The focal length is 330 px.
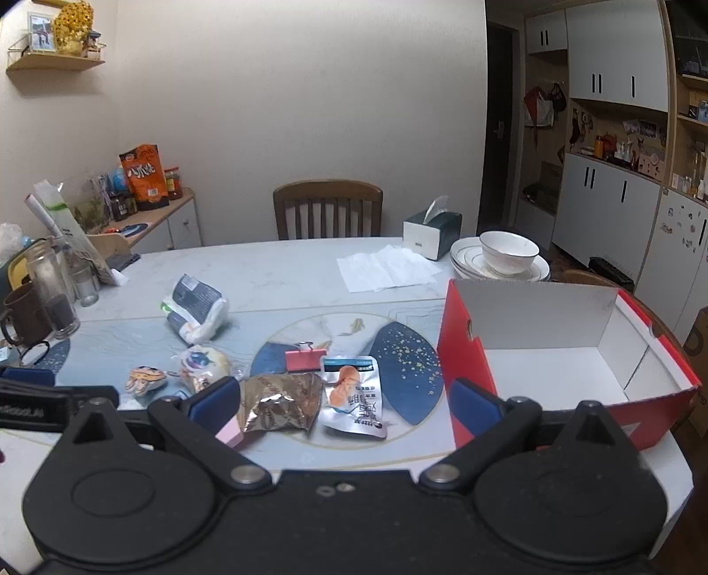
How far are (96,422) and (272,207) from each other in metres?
1.386

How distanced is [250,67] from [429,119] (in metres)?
0.776

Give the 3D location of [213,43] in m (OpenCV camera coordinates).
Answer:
(-0.541, -1.051, 0.946)

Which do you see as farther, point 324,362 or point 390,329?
point 390,329

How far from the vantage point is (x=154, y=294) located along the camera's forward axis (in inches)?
22.91

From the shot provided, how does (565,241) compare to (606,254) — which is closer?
(606,254)

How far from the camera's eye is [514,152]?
269.0 cm

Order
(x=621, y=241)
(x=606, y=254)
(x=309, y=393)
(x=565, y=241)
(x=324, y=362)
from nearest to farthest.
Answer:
(x=309, y=393) → (x=324, y=362) → (x=621, y=241) → (x=606, y=254) → (x=565, y=241)

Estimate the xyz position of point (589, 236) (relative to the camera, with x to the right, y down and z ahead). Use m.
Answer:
(1.794, -0.485, 1.918)

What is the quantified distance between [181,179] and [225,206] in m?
0.241

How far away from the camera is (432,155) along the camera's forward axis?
1.299 metres

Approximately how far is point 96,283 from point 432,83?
1383mm

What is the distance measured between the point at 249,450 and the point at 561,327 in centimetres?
43.5

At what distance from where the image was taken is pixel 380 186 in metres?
1.355

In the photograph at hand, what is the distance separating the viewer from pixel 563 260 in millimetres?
2315

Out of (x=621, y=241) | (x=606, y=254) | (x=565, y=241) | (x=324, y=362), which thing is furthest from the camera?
(x=565, y=241)

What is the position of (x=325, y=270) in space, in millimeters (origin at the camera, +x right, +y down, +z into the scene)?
(-40, -63, 647)

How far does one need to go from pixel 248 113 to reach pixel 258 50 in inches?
11.06

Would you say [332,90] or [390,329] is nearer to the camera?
[390,329]

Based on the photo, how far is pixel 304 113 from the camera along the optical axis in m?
1.165

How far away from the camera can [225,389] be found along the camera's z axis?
0.111 metres

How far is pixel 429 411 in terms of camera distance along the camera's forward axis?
0.347m

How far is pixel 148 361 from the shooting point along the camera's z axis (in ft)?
1.361
